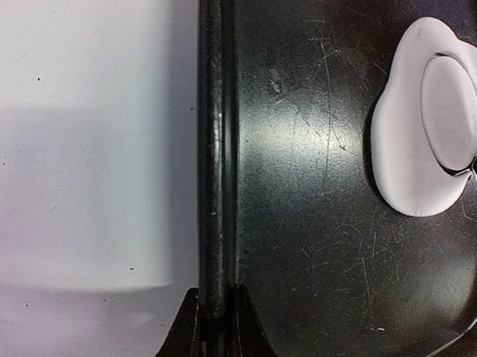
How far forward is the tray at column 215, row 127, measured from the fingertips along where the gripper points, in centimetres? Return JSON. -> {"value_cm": 1.0}
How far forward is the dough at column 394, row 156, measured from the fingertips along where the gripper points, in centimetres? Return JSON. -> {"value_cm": 3.1}
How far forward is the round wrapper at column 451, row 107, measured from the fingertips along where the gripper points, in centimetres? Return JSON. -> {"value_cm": 4.5}
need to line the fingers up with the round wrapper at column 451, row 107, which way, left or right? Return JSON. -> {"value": "right"}
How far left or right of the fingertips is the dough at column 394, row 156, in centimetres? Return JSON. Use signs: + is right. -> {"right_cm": 7.7}
